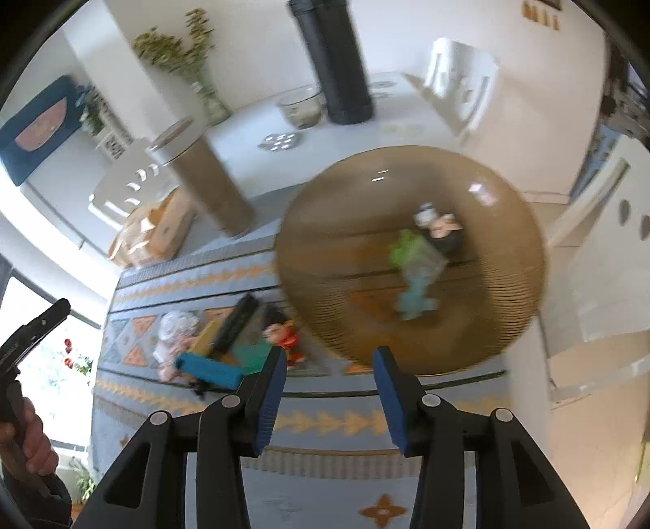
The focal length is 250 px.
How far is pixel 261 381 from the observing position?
0.296ft

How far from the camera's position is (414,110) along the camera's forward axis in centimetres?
44.8

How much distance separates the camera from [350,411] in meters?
0.220

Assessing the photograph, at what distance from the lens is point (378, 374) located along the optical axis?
10.7cm

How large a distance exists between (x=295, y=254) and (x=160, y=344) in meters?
0.228

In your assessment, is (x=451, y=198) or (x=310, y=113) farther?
(x=310, y=113)

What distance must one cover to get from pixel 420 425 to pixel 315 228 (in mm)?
245

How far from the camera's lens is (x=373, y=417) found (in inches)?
8.33

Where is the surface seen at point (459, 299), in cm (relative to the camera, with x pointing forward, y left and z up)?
(23.8, -13.9, -1.1)

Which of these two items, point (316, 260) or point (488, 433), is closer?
point (488, 433)

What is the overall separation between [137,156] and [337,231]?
2.782ft

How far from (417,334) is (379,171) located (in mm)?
196

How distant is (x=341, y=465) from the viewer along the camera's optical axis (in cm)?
19.5

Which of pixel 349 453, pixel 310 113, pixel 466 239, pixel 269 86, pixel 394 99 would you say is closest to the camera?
pixel 349 453

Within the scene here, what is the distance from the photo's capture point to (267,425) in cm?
7.9

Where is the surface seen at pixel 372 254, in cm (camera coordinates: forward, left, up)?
(28.9, -5.2, 4.0)

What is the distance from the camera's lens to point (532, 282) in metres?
0.166

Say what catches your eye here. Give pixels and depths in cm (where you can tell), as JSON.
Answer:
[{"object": "glass bowl", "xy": [303, 108]}, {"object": "dark-haired doll", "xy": [443, 230], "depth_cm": 24.1}, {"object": "ribbed brown glass plate", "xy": [313, 309]}, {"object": "black bar", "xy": [238, 322], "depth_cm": 28.0}, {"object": "clear cup", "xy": [429, 261]}, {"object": "blue block", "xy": [207, 370], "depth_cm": 24.4}]
